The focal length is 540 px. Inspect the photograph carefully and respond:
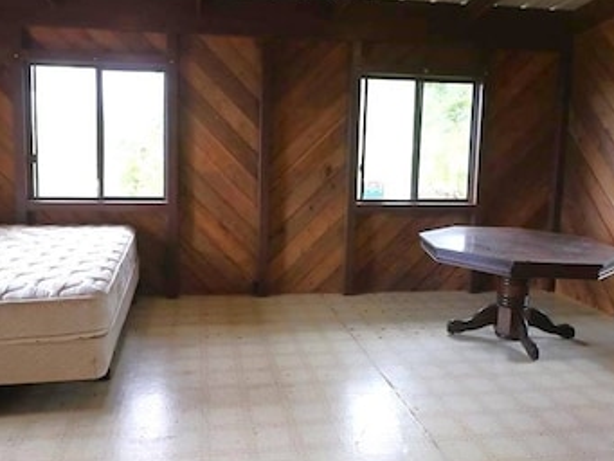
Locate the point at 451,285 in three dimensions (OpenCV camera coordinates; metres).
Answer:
(1.32, 0.50, 5.10)

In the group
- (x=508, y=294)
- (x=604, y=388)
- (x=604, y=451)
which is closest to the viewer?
(x=604, y=451)

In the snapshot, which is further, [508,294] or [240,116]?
[240,116]

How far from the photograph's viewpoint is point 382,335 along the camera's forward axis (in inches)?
151

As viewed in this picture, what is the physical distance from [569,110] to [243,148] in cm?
293

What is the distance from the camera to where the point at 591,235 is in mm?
4695

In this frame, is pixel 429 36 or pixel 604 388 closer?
pixel 604 388

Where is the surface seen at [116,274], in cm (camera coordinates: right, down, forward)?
(-110, 25, 306)

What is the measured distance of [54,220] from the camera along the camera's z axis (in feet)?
14.3

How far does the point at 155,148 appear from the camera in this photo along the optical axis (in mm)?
4429

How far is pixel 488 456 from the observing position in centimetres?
240

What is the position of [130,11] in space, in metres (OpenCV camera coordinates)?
(-1.41, -1.74, 4.12)

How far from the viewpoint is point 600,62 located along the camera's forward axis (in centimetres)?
449

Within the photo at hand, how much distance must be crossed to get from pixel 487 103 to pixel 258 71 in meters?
2.06

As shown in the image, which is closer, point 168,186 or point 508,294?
point 508,294

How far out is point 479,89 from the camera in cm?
485

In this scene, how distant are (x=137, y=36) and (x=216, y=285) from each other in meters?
2.18

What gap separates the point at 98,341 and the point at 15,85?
2.57 meters

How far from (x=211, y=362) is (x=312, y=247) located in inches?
69.4

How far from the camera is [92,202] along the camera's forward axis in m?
4.37

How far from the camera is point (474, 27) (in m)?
4.59

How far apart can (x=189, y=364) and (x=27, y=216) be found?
2.11m

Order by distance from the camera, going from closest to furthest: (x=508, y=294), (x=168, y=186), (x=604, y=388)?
(x=604, y=388) → (x=508, y=294) → (x=168, y=186)
